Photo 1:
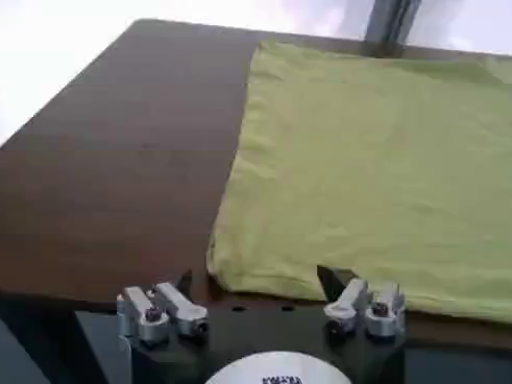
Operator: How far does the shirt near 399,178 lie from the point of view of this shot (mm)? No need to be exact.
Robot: about 372 millimetres
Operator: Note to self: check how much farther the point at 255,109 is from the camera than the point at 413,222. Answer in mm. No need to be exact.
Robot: about 132 millimetres
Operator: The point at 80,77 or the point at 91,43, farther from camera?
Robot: the point at 91,43
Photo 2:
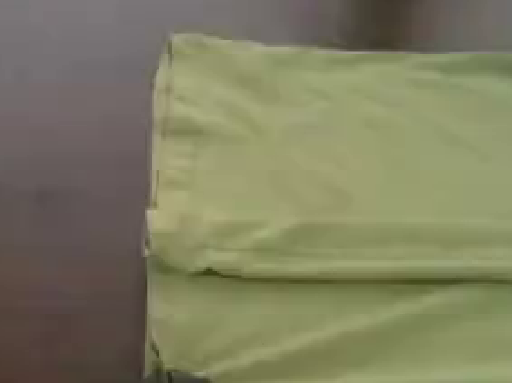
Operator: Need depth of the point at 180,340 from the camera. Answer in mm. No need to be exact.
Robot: about 243 millimetres
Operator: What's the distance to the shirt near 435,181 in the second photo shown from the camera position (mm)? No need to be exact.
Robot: about 357 millimetres
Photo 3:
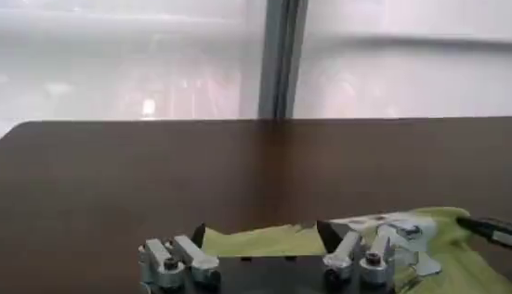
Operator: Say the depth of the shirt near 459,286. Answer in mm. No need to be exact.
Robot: about 276 millimetres
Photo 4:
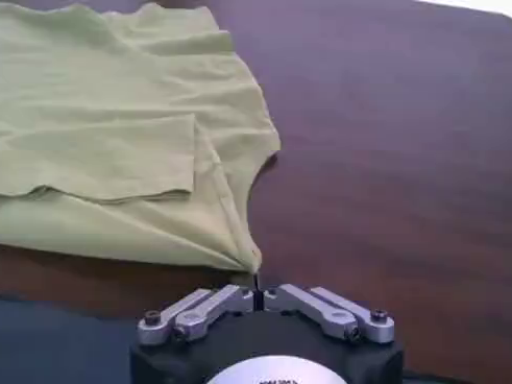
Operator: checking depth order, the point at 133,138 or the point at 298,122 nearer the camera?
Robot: the point at 133,138
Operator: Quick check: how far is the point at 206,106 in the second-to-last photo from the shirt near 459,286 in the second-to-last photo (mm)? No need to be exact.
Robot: about 635 millimetres
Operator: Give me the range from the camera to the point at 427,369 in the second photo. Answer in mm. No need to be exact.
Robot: about 248 millimetres
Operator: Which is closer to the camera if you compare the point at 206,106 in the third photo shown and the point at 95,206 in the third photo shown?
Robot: the point at 95,206 in the third photo shown
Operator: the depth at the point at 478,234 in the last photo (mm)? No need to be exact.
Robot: about 282 millimetres
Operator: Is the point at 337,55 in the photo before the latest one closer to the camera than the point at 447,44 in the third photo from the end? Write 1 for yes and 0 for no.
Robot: 0
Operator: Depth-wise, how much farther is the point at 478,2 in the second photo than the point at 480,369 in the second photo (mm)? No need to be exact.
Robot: about 321 millimetres
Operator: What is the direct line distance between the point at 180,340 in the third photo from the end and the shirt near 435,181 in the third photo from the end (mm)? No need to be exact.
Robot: about 184 millimetres
